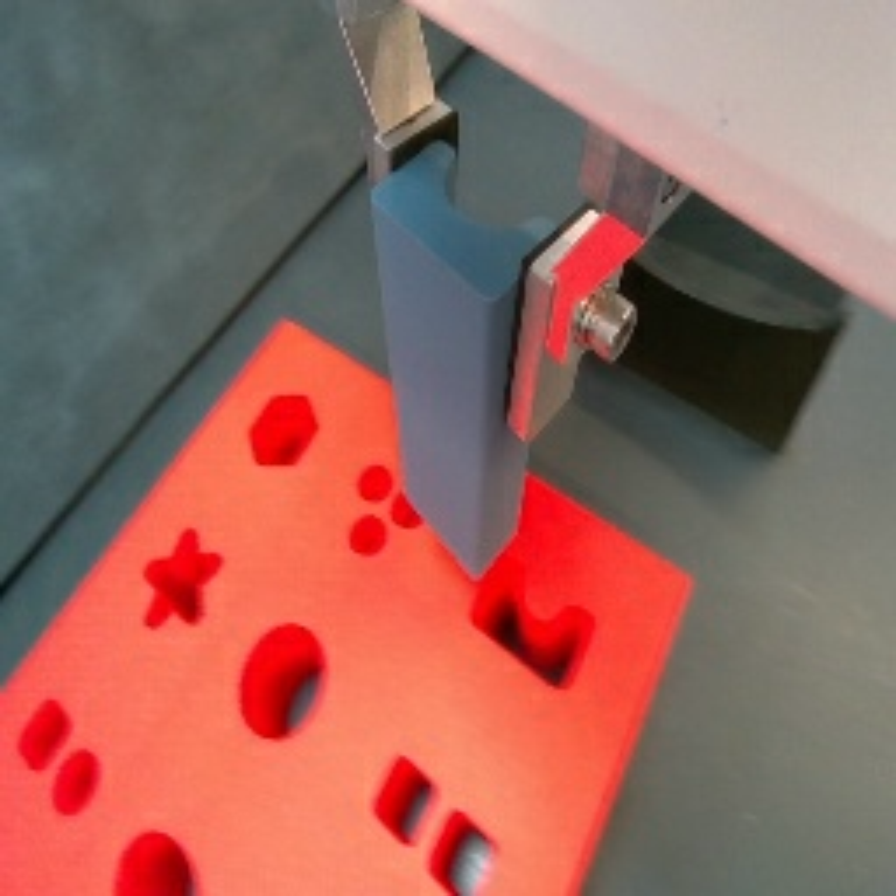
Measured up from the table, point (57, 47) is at 0.12 m.
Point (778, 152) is 0.22 m above the table.
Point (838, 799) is 0.00 m above the table.
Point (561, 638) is 0.03 m above the table.
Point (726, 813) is 0.00 m above the table.
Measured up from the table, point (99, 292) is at 0.05 m.
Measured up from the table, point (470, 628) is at 0.05 m.
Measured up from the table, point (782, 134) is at 0.22 m.
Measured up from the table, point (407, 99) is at 0.19 m.
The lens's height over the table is 0.26 m.
